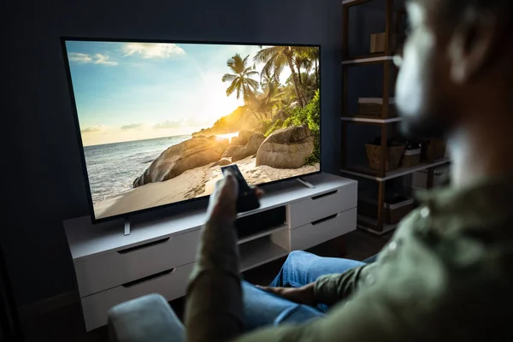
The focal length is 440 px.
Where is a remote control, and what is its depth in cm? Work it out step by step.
Location: (244, 191)
Endpoints: (230, 165), (252, 209)
Apparent size = √((252 − 230)² + (209 − 165)²) = 49 px
True size ≈ 15.3 cm
Depth = focal length × true size / apparent size = 440 × 15.3 / 49 = 137.4 cm
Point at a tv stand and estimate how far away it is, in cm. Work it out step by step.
Location: (181, 235)
Endpoints: (76, 276), (356, 202)
Apparent size = √((356 − 76)² + (276 − 202)²) = 290 px
True size ≈ 141.6 cm
Depth = focal length × true size / apparent size = 440 × 141.6 / 290 = 214.8 cm
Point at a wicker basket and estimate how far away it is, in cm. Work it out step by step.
Location: (378, 156)
Endpoints: (367, 156), (401, 156)
Apparent size = 401 − 367 = 34 px
True size ≈ 23.6 cm
Depth = focal length × true size / apparent size = 440 × 23.6 / 34 = 305.4 cm
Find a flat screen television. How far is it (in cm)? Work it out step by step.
Location: (190, 117)
Endpoints: (77, 127), (318, 107)
Apparent size = √((318 − 77)² + (127 − 107)²) = 242 px
True size ≈ 124.0 cm
Depth = focal length × true size / apparent size = 440 × 124.0 / 242 = 225.5 cm
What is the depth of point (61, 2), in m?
2.070
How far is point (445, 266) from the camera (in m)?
0.842
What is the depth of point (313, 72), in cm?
264.6
